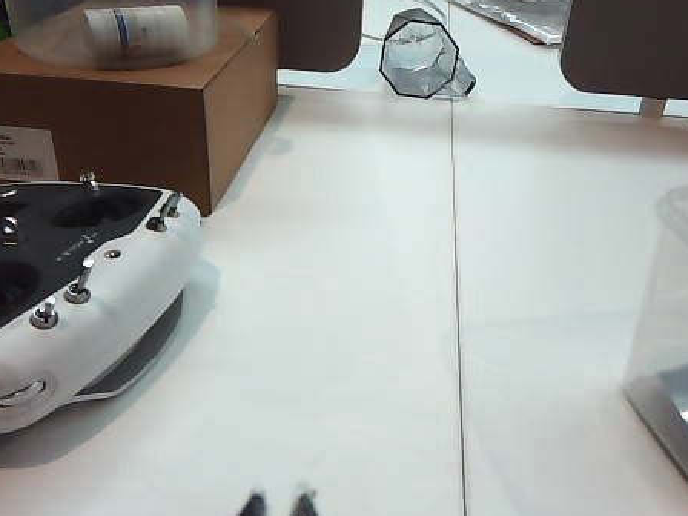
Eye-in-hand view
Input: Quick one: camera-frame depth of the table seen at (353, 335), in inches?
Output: It's roughly 14.9 inches from the lens.
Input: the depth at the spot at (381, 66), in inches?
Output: I'd estimate 27.7 inches.
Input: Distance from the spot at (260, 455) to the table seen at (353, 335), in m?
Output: Estimated: 0.095 meters.
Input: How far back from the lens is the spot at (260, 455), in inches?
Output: About 11.9 inches from the camera.
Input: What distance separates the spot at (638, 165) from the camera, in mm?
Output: The camera is 597 millimeters from the spot at (638, 165).
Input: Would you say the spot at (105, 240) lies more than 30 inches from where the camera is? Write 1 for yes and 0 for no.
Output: 0
